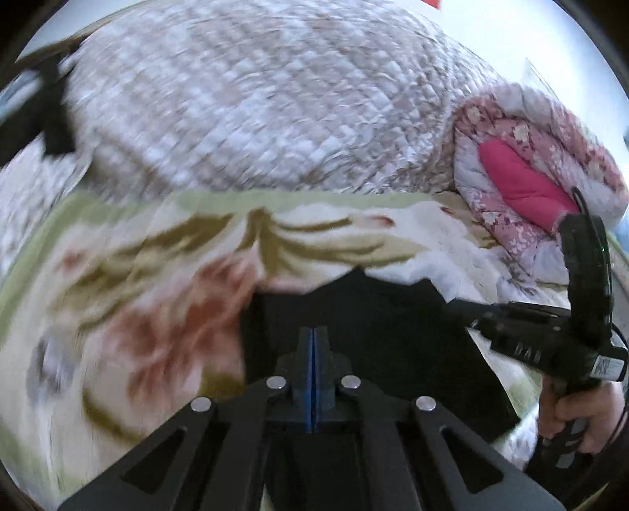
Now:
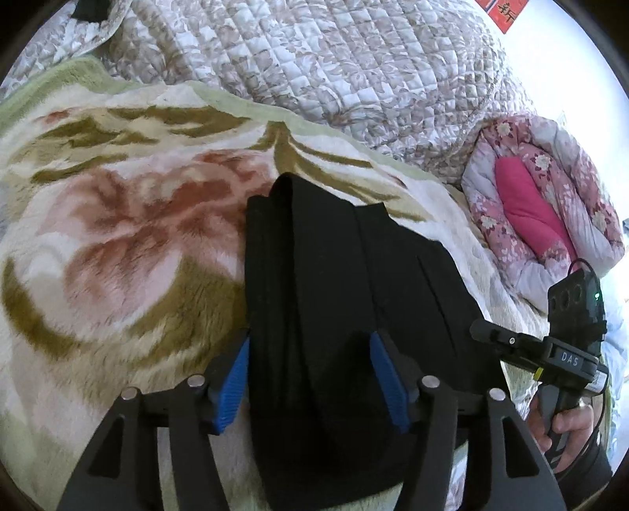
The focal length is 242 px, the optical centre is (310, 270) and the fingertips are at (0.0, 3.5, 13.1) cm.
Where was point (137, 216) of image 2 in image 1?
[164, 341]
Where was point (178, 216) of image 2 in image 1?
[193, 337]
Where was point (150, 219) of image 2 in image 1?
[174, 342]
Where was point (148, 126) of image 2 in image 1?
[150, 258]
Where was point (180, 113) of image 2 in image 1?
[172, 234]
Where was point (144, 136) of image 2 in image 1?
[149, 269]
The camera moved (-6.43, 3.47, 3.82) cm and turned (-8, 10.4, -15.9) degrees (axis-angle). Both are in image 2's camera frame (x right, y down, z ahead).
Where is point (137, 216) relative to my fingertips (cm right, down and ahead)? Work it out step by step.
Same point in image 1: (164, 341)
Lens distortion: too large to triangulate
Depth: about 13.7 cm
Right of the camera: about -12.4 cm
Down from the camera: about -3.9 cm
From the fingertips = (right, down, depth) - fingertips = (-12.4, -3.9, 13.7) - (0.0, 3.5, 13.1) = (-12.4, -7.4, 0.6) cm
Is that point where the fingertips would close? no
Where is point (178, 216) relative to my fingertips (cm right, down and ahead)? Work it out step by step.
Same point in image 1: (193, 337)
Lens distortion: too large to triangulate
Depth: about 14.3 cm
Right of the camera: about -8.9 cm
Down from the camera: about -3.6 cm
From the fingertips = (right, down, depth) - fingertips = (-8.9, -3.6, 14.3) - (0.0, 3.5, 13.1) = (-8.9, -7.1, 1.2) cm
Is that point where the fingertips would close? no
